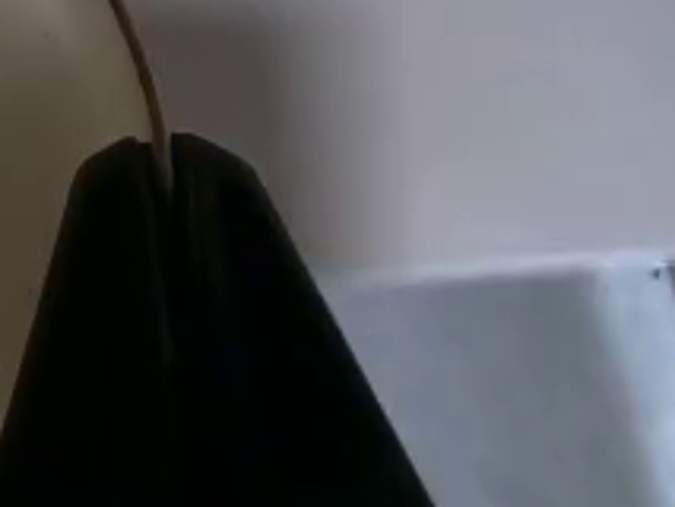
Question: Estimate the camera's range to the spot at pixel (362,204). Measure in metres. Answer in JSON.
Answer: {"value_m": 0.166}

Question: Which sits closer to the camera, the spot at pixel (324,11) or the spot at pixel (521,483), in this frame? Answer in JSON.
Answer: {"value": "spot at pixel (324,11)"}

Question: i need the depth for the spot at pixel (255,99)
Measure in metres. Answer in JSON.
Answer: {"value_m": 0.164}

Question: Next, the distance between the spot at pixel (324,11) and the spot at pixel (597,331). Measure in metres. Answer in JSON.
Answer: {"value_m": 0.461}

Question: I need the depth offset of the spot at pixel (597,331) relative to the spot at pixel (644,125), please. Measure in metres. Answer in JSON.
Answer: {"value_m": 0.429}

